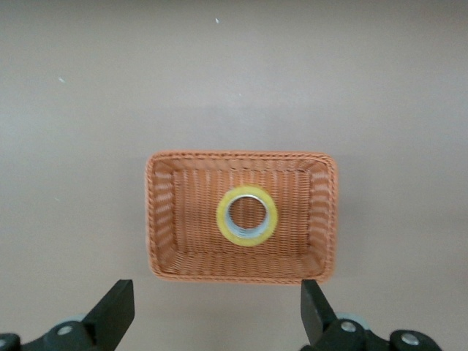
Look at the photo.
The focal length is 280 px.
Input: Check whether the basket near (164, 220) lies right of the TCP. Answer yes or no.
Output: no
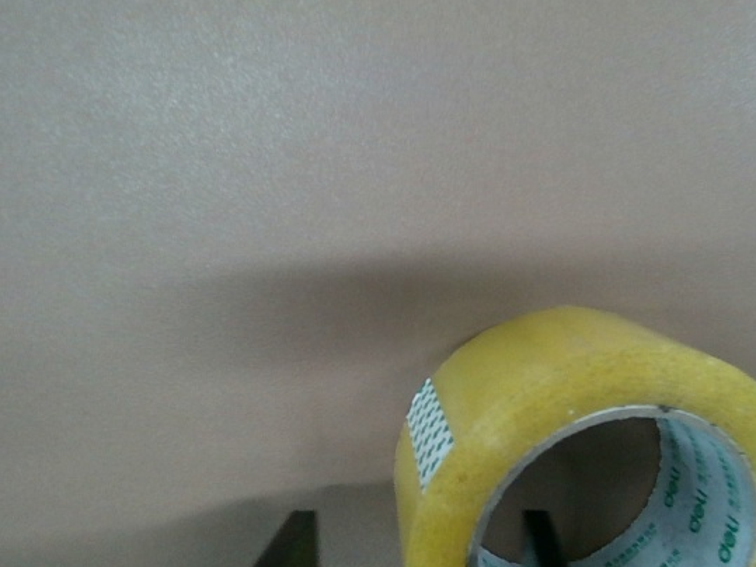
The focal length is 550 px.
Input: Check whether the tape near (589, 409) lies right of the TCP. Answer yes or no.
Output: yes
